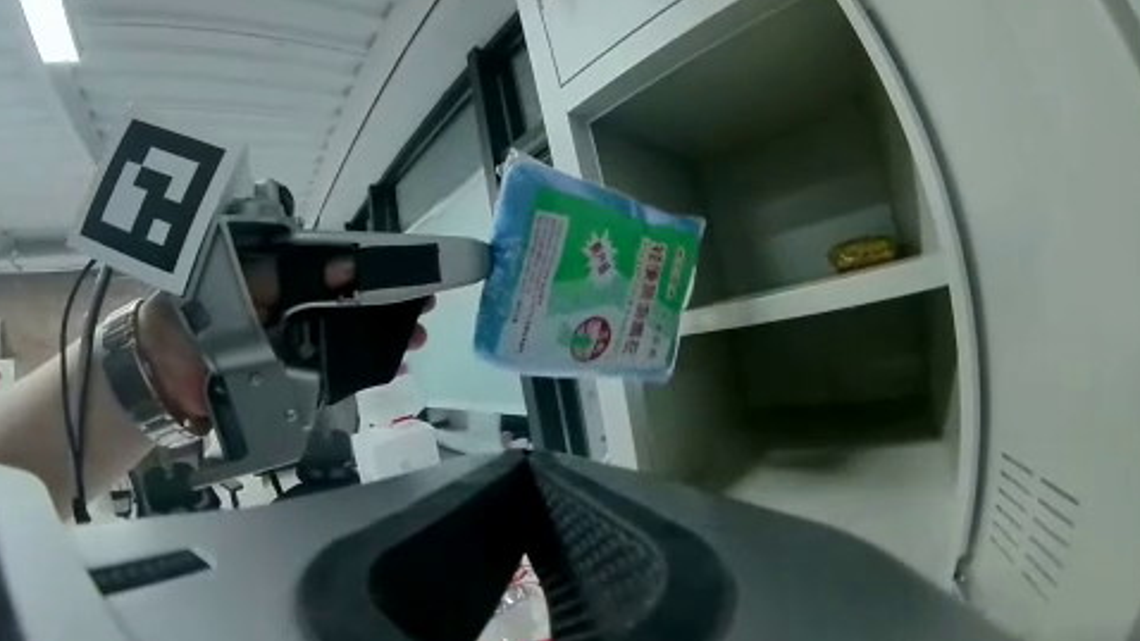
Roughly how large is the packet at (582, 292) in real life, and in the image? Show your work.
Real size ≈ 11.4 cm
Endpoints: (561, 377), (608, 190)
Size in pixels = √((608 − 561)² + (377 − 190)²) = 193 px
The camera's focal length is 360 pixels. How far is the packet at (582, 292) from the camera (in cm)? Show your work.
Depth = focal length × real size ÷ size in pixels = 360 × 11.4 ÷ 193 = 21.3 cm
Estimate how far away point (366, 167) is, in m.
2.74
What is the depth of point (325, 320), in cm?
15.5
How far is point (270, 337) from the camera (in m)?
0.13
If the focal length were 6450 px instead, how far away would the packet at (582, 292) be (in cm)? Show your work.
Depth = focal length × real size ÷ size in pixels = 6450 × 11.4 ÷ 193 = 381.0 cm
